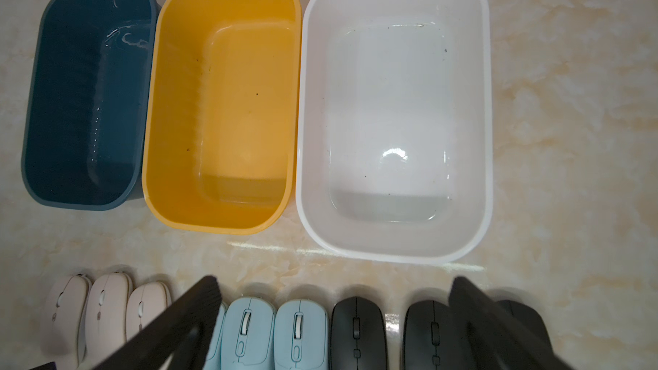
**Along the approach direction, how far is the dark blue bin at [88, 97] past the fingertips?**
26.6 centimeters.

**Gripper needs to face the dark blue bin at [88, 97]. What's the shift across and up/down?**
Left: 34.0 centimeters / up: 0.5 centimeters.

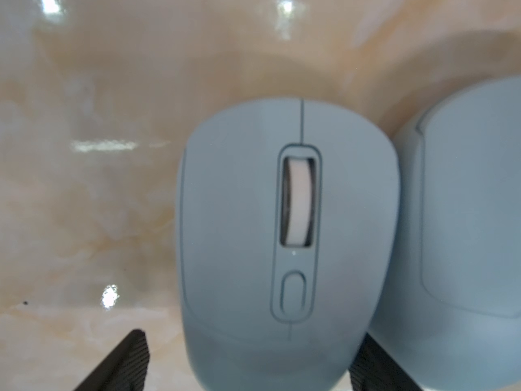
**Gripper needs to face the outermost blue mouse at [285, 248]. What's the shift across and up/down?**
Right: 0.8 centimeters / up: 4.8 centimeters.

